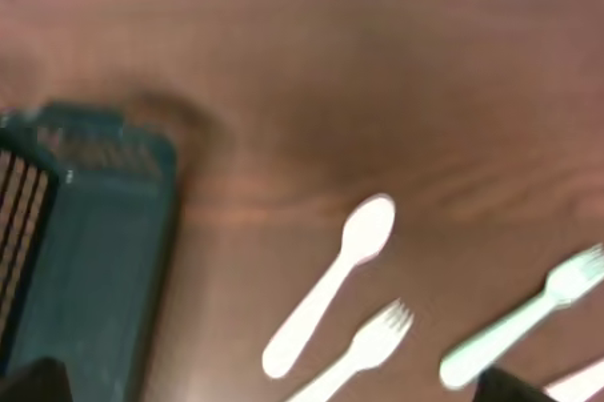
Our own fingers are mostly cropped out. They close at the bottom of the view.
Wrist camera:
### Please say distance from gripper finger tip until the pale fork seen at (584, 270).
~0.356 meters

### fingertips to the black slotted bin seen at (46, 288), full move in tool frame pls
0.177 meters left, 0.107 meters down, 0.220 meters forward

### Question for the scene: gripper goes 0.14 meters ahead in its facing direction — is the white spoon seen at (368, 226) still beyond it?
yes

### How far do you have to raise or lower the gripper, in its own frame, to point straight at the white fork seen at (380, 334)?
0.137 meters down

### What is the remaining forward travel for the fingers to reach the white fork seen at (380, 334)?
~0.203 meters

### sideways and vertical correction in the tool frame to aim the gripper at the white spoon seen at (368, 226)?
0.079 meters right, 0.065 meters down

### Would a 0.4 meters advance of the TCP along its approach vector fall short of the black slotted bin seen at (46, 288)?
no

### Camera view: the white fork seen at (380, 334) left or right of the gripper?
right

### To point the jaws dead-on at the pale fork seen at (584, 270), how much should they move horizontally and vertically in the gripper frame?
0.252 meters right, 0.096 meters down

